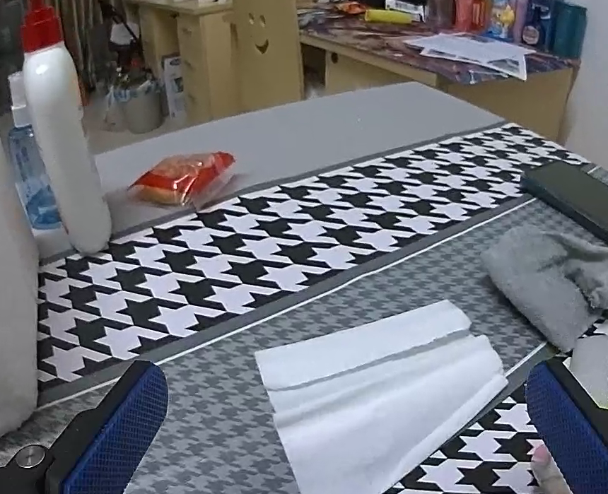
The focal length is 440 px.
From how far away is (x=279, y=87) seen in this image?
108.6 centimetres

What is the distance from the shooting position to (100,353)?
0.724ft

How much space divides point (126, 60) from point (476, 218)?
2941mm

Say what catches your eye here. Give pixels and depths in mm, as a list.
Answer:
- red-capped pump bottle [60, 126]: 231 mm
- orange snack pack [184, 177]: 324 mm
- crumpled grey cloth [555, 282]: 227 mm
- folded white cloth [378, 395]: 186 mm

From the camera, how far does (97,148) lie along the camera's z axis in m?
2.19

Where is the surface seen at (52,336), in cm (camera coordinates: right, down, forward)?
(-15.3, 5.4, 22.9)

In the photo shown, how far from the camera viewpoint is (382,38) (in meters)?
0.85

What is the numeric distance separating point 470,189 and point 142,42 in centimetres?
283.9

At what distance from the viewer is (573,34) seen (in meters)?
0.83

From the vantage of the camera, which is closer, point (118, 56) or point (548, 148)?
point (548, 148)

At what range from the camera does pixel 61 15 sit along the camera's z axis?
263.9cm

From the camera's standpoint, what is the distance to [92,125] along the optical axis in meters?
2.49

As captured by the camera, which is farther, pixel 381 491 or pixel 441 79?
pixel 441 79

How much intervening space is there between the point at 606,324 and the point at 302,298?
7.53 inches

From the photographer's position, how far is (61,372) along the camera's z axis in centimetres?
20.9

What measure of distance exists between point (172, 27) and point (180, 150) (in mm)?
2188

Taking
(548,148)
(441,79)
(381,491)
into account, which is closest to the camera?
(381,491)

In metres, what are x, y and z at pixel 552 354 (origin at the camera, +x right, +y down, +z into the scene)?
(0.136, 0.061, 0.208)
